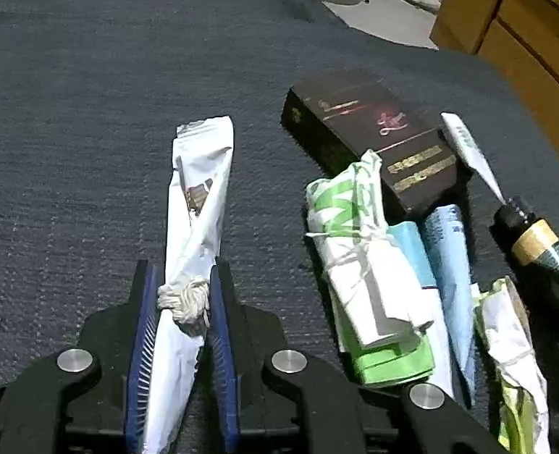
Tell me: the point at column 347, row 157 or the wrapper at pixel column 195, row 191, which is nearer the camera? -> The wrapper at pixel column 195, row 191
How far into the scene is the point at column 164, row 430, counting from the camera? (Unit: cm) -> Approx. 9.8 cm
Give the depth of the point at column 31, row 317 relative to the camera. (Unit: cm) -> Approx. 13.2 cm
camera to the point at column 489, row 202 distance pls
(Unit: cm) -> Approx. 22.2 cm
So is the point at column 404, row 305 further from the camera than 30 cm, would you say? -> No
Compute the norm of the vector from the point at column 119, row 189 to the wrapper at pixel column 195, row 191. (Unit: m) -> Approx. 0.059 m
